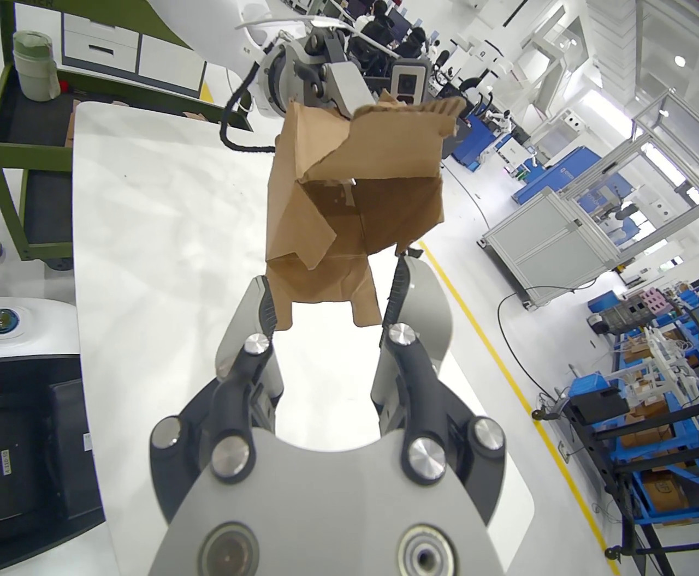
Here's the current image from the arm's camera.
Operator: i need the depth for the surface at (64,495)
Robot: 0.41 m
Operator: Is the surface at (528,40) at less than 10 m from the camera?
Robot: yep
Operator: Quick one: depth of the surface at (123,398)?
Robot: 0.27 m
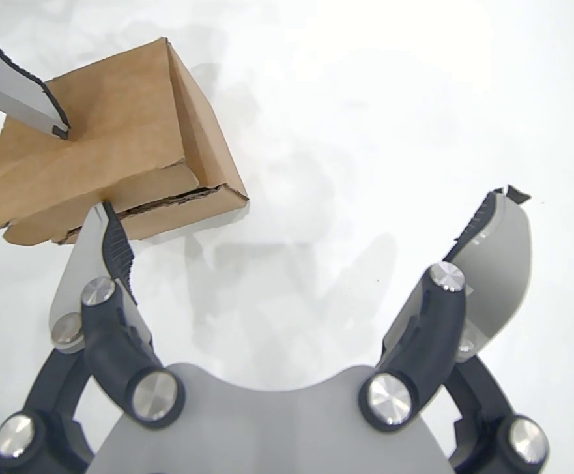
Operator: i need the depth for the surface at (440,197)
Robot: 0.22 m
Operator: Is the surface at (238,250) at less than 0.1 m from the camera?
Robot: nope
Operator: Quick one: depth of the surface at (94,388)?
Robot: 0.23 m
